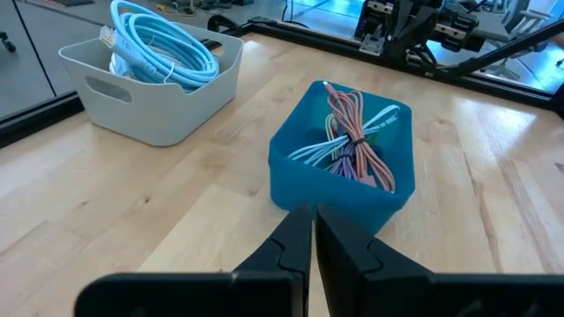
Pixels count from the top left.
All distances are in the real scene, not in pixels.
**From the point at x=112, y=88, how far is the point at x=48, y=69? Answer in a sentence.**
Taking depth into account, the point at x=112, y=88 and the point at x=48, y=69 are 252.1 centimetres apart.

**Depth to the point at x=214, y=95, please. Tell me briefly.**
The point at x=214, y=95 sits 36.8 centimetres from the camera.

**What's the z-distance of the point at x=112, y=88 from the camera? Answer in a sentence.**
The camera is separated from the point at x=112, y=88 by 30.4 centimetres.

